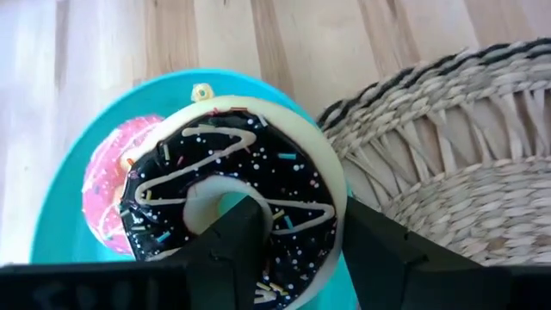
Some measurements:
The end effector points straight at the chocolate-glazed donut at (x=232, y=164) after shifting 2.4 cm left and 2.4 cm up.
The end effector points straight at the teal plate at (x=60, y=224) after shifting 15.5 cm left and 4.9 cm down.
I need to move sideways to line up with the pink donut at (x=103, y=185), and the move is 11.1 cm left.
